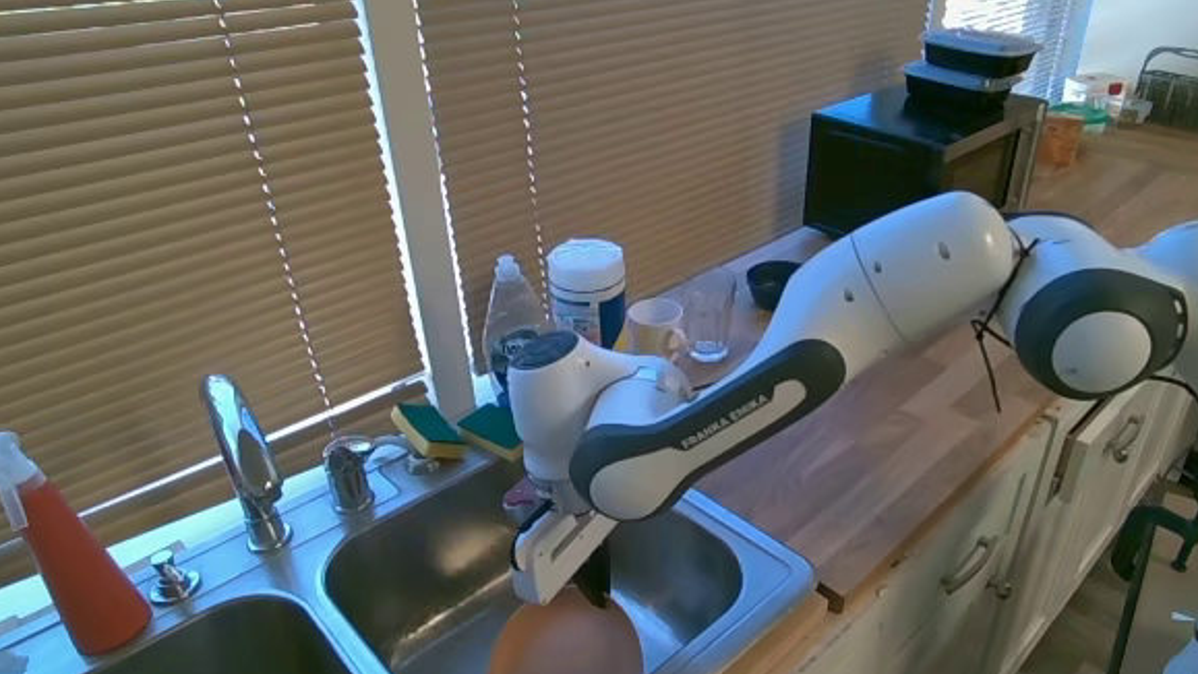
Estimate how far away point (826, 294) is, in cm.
68.9
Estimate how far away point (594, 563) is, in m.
0.927
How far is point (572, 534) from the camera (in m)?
0.870
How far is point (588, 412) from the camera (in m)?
0.804
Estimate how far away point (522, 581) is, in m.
0.838
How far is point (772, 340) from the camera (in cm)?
69.2
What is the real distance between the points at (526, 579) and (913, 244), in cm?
49.2
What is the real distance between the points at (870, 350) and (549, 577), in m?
0.399
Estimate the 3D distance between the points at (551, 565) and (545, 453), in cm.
12.1
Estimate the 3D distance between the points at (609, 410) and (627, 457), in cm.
6.6
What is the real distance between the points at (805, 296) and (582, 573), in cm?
42.6
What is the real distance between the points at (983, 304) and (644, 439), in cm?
31.0
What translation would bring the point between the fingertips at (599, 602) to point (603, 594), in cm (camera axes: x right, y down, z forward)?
0.6, -1.4, -1.5
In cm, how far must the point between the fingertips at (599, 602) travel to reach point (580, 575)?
6.3
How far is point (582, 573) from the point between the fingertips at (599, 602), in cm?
7.0
